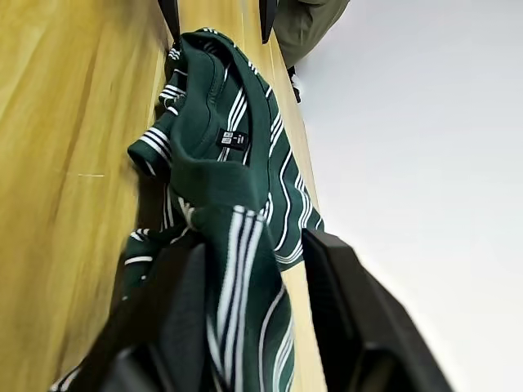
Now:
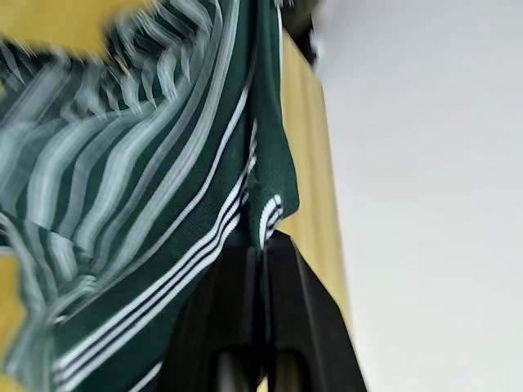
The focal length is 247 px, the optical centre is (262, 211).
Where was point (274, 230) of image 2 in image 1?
on the gripper
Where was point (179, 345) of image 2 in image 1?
on the gripper
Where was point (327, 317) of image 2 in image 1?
on the gripper
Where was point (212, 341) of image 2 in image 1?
on the gripper
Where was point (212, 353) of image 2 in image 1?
on the gripper
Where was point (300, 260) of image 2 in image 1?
on the gripper
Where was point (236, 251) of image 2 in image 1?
on the gripper
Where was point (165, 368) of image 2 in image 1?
on the gripper
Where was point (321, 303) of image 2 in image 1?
on the gripper
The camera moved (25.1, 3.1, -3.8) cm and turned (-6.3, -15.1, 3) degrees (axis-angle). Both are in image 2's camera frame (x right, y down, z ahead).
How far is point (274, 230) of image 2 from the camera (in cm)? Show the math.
In image 1: it moves with the camera, so can't triangulate
Depth by eye ≈ 8.8 cm
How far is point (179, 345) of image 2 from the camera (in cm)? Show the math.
In image 1: it moves with the camera, so can't triangulate
Depth by eye ≈ 5.8 cm
